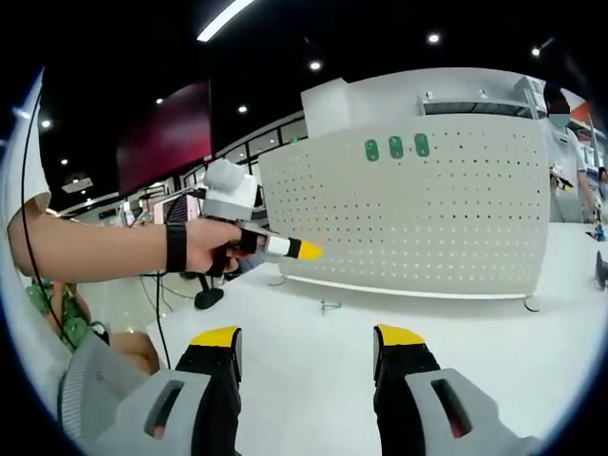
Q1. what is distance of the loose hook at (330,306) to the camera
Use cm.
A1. 42.2cm

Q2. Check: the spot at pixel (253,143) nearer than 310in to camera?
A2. yes

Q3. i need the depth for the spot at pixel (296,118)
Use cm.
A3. 348.7cm

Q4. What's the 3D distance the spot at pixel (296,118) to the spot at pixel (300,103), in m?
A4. 0.332m

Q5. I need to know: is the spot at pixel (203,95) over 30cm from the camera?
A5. yes

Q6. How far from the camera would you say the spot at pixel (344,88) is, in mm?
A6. 2266mm

